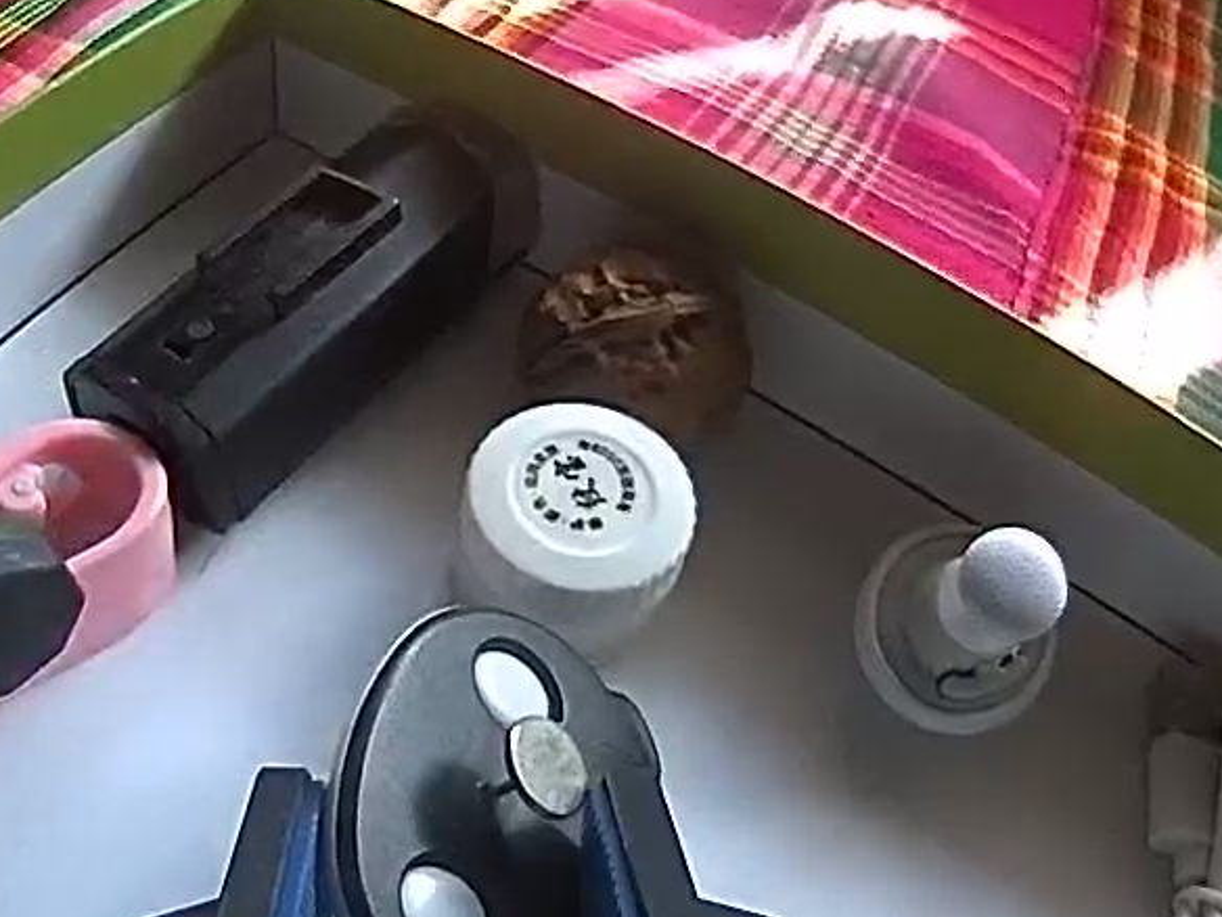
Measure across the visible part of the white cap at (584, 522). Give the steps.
Physical size ≈ 2.6 cm
Opposite edges: (466, 476), (682, 561)
Size in the image = √((682 - 466)² + (561 - 476)²) = 232 px
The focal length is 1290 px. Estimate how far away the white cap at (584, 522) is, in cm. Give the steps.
Depth = focal length × physical size / size in the image = 1290 × 2.6 / 232 = 14.5 cm
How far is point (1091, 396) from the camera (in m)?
0.145
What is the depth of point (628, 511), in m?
0.144
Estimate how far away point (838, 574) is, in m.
0.162
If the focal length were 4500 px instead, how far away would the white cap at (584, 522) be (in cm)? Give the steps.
Depth = focal length × physical size / size in the image = 4500 × 2.6 / 232 = 50.4 cm
